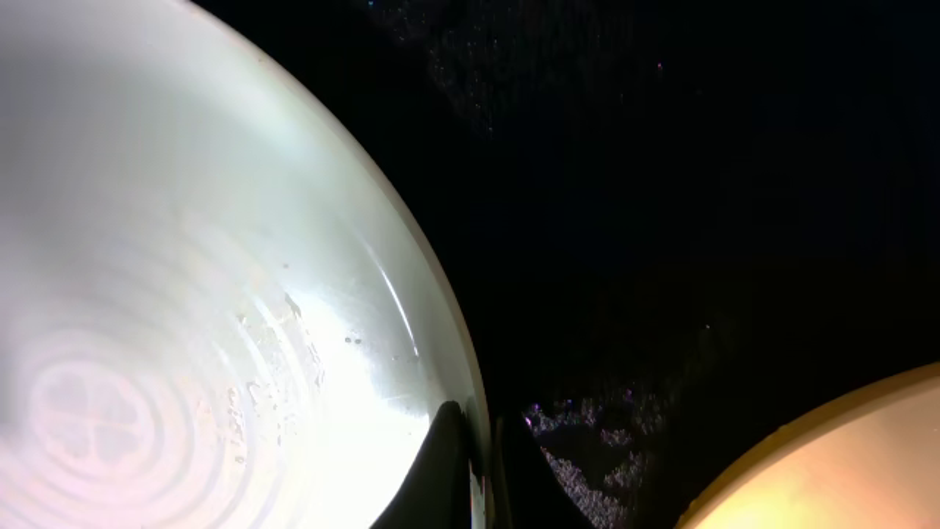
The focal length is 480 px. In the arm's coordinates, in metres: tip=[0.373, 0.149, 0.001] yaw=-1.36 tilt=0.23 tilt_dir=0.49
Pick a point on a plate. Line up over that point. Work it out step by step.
Plate: pixel (193, 294)
Spot straight below the gripper: (467, 416)
Offset right in the picture ≈ -0.057 m
Offset up in the picture ≈ 0.026 m
Picture right, in the arm's axes = (cos(yaw), sin(yaw)) = (cos(-1.36), sin(-1.36)) = (0.209, -0.978)
Picture up, in the arm's axes = (-sin(yaw), cos(yaw)) = (0.978, 0.209)
Move = offset right · picture right + offset up · picture up = -0.057 · (0.209, -0.978) + 0.026 · (0.978, 0.209) = (0.014, 0.061) m
Goal = tip + move = (0.373, 0.149) + (0.014, 0.061) = (0.387, 0.210) m
Distance to move = √(0.014² + 0.061²) = 0.063 m
Lined up to begin with (within 0.02 m)? 0.063 ≥ 0.02, so no
